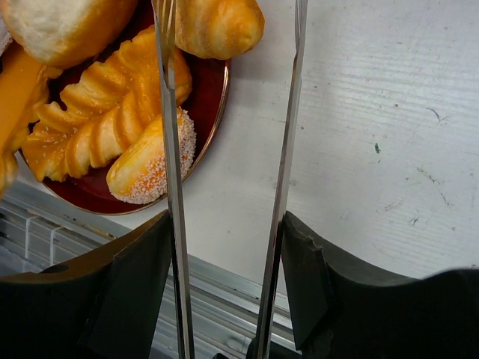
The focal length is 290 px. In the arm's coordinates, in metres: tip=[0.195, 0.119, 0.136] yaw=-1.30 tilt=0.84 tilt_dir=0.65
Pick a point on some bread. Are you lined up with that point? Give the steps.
Bread: at (60, 33)
Spot straight below the gripper: (284, 187)
Error right in the picture ≈ -0.174 m
Error up in the picture ≈ 0.128 m
Picture right, in the arm's axes = (cos(yaw), sin(yaw)) = (cos(-1.30), sin(-1.30)) = (0.267, -0.964)
Picture up, in the arm's axes = (-sin(yaw), cos(yaw)) = (0.964, 0.267)
Move = error right * picture right + error up * picture up = -0.174 * (0.267, -0.964) + 0.128 * (0.964, 0.267) = (0.077, 0.202) m
Goal = tip + move = (0.195, 0.119) + (0.077, 0.202) = (0.272, 0.321) m
Length of the move = sqrt(0.077^2 + 0.202^2) = 0.216 m
Lined up (within 0.02 m)? 0.216 >= 0.02, so no
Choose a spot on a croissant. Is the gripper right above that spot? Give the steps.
Croissant: at (114, 102)
Spot straight below the gripper: (284, 187)
Error right in the picture ≈ -0.161 m
Error up in the picture ≈ 0.077 m
Picture right, in the arm's axes = (cos(yaw), sin(yaw)) = (cos(-1.30), sin(-1.30)) = (0.267, -0.964)
Picture up, in the arm's axes = (-sin(yaw), cos(yaw)) = (0.964, 0.267)
Move = error right * picture right + error up * picture up = -0.161 * (0.267, -0.964) + 0.077 * (0.964, 0.267) = (0.031, 0.176) m
Goal = tip + move = (0.195, 0.119) + (0.031, 0.176) = (0.226, 0.295) m
Length of the move = sqrt(0.031^2 + 0.176^2) = 0.179 m
Lined up (within 0.02 m)? 0.179 >= 0.02, so no
